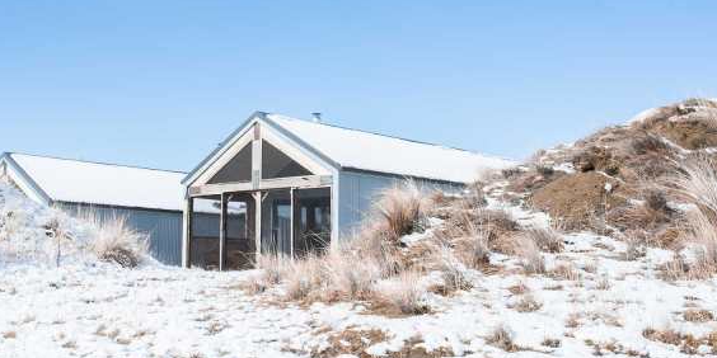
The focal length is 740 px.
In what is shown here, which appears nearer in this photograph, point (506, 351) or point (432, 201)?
point (506, 351)

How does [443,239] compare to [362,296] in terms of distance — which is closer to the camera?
[362,296]

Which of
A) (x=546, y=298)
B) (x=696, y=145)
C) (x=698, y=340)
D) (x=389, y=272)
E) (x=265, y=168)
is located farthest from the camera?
(x=265, y=168)

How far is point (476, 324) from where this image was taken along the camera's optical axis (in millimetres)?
6524

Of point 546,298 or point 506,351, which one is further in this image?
point 546,298

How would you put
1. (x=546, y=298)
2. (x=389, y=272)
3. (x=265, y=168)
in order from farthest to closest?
(x=265, y=168) > (x=389, y=272) > (x=546, y=298)

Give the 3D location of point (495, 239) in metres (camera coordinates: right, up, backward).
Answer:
(1.78, -0.79, -9.66)

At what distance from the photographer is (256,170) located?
22.8 metres

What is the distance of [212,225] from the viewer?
29.9 meters

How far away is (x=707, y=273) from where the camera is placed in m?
7.39

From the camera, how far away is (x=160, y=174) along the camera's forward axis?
112 feet

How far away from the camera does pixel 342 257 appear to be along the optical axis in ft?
31.8

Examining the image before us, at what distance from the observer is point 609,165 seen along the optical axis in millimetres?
11169

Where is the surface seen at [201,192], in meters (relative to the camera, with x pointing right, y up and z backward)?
(-5.19, -0.44, -24.41)

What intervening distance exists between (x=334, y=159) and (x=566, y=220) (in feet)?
34.8

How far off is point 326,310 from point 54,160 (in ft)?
85.9

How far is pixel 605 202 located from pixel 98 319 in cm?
668

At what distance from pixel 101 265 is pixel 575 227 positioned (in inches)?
307

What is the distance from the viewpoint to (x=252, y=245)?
84.5 ft

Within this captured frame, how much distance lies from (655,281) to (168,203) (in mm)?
24433

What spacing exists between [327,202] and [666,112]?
47.4ft

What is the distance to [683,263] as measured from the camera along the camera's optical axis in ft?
25.9

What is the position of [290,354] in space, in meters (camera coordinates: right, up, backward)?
(-0.59, -1.52, -6.40)
